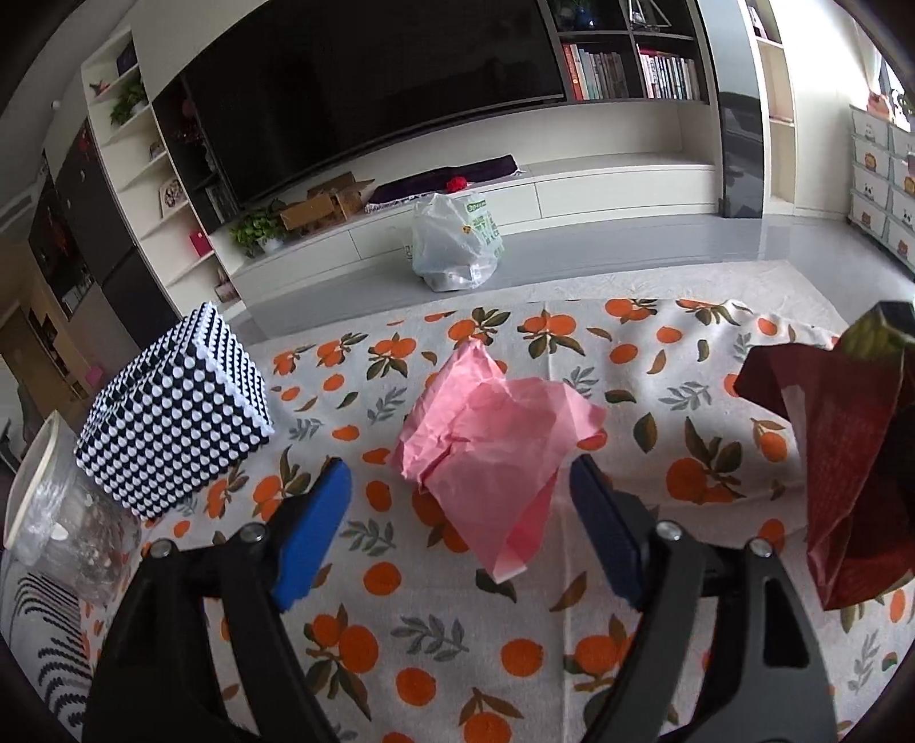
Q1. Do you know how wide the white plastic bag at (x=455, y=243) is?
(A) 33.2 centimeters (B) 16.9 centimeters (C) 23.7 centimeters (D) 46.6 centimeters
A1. A

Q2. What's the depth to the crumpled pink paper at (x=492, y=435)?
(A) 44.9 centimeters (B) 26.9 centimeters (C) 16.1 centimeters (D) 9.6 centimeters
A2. C

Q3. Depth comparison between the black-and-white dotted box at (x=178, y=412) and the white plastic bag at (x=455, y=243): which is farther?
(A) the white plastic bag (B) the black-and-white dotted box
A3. A

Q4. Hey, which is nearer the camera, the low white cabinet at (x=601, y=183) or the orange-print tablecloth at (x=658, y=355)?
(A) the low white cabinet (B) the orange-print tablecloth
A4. B

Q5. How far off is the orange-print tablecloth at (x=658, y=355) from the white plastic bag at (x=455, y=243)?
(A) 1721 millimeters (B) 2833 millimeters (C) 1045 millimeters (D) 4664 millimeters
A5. C

